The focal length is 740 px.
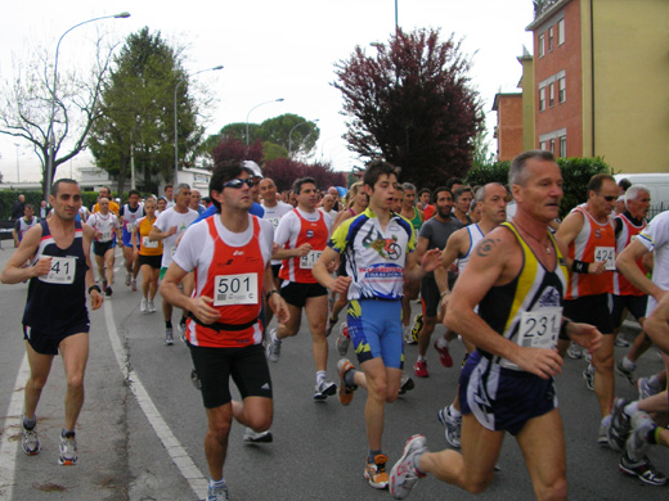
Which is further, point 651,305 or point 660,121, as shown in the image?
point 660,121

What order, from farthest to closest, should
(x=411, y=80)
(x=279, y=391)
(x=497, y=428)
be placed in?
(x=411, y=80), (x=279, y=391), (x=497, y=428)

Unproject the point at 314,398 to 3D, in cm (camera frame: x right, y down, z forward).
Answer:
(-19, 140, 700)

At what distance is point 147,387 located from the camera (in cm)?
752

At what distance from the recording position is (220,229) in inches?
185

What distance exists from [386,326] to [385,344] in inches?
4.9

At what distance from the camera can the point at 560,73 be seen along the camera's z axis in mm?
41147

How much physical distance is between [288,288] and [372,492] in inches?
126

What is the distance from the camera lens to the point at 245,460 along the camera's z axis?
5401mm

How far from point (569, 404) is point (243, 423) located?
3.39 m

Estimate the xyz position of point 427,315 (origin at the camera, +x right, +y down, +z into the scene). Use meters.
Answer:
(1.03, 0.71, 8.18)

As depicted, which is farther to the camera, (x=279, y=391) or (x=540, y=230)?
(x=279, y=391)

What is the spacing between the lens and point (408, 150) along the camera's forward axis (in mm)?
25638

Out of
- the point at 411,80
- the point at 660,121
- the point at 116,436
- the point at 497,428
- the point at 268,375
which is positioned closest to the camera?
the point at 497,428

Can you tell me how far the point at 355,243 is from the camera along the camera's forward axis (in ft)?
17.9

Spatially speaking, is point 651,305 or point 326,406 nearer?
point 651,305

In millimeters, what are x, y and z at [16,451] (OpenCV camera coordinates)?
(-2403, 1519, 5594)

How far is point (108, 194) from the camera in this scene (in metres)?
17.5

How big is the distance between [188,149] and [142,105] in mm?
25767

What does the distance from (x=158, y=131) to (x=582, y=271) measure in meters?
61.8

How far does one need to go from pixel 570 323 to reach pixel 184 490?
8.84ft

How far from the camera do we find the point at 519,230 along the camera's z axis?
3.45 m

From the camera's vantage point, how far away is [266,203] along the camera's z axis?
10.3 m
